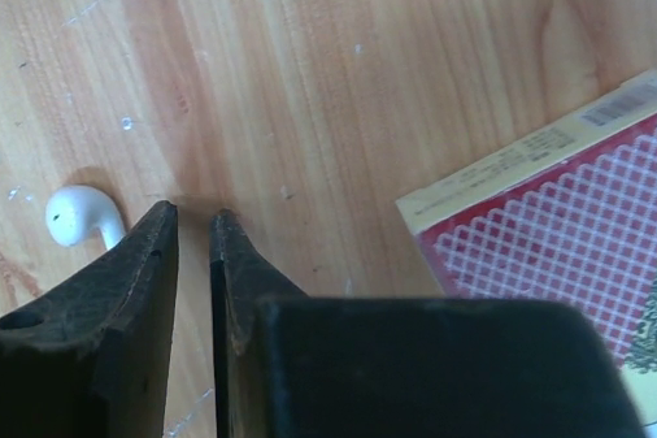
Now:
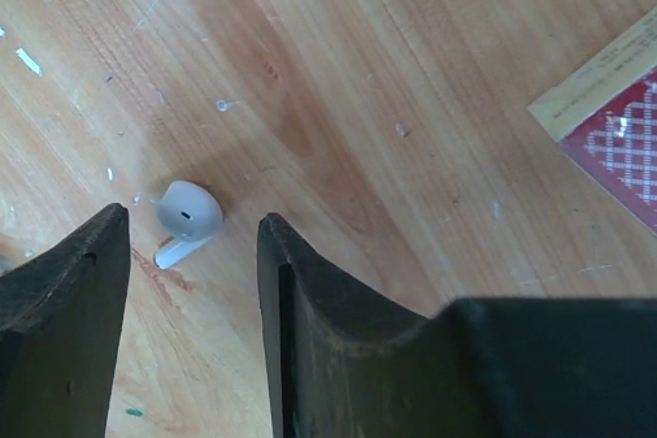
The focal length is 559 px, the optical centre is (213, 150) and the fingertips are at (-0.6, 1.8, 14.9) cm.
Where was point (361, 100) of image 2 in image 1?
[257, 155]
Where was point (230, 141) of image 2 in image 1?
[125, 159]
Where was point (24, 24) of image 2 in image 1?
out of view
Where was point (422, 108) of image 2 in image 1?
[309, 178]
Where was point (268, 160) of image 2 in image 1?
[155, 188]
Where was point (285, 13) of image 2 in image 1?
[211, 54]
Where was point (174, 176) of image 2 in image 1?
[59, 179]
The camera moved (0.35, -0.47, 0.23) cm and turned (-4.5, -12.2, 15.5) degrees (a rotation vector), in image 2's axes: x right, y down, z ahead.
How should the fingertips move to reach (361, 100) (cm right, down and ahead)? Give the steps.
Match in image 1: (257, 155)
Lens distortion: small
Corrected for the turn = (257, 155) rotated by (4.5, 12.2, -15.5) degrees = (373, 82)
Disparity in y = 82 - 100 = -18 px
Pixels from centre = 82 - 150 = -68 px
Depth = (focal length * move down - pixels from centre * move ahead) / disparity = (559 * (-0.47) - (-68) * 0.23) / (-18) = (-262.73 - (-15.64)) / (-18) = -247.09 / (-18) = 13.7 cm
Right of the camera = (x - centre x) * depth / focal length = (361 - 213) * 13.7 / 559 = 3.6 cm
Down from the camera = (y - centre y) * depth / focal length = (100 - 150) * 13.7 / 559 = -1.2 cm
Offset = (right, down, depth) - fingertips = (3.6, -1.2, 13.7) - (-0.6, 1.8, 14.9) = (4.2, -3.0, -1.2) cm
Would the fingertips close on that exact spot? no
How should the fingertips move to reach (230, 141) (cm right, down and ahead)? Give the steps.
Match in image 1: (125, 159)
Lens distortion: small
Corrected for the turn = (125, 159) rotated by (4.5, 12.2, -15.5) degrees = (243, 123)
Disparity in y = 123 - 141 = -18 px
Pixels from centre = 123 - 150 = -27 px
Depth = (focal length * move down - pixels from centre * move ahead) / disparity = (559 * (-0.47) - (-27) * 0.23) / (-18) = (-262.73 - (-6.21)) / (-18) = -256.52 / (-18) = 14.3 cm
Right of the camera = (x - centre x) * depth / focal length = (230 - 213) * 14.3 / 559 = 0.4 cm
Down from the camera = (y - centre y) * depth / focal length = (141 - 150) * 14.3 / 559 = -0.2 cm
Offset = (right, down, depth) - fingertips = (0.4, -0.2, 14.3) - (-0.6, 1.8, 14.9) = (1.0, -2.0, -0.6) cm
Would the fingertips close on that exact spot? maybe
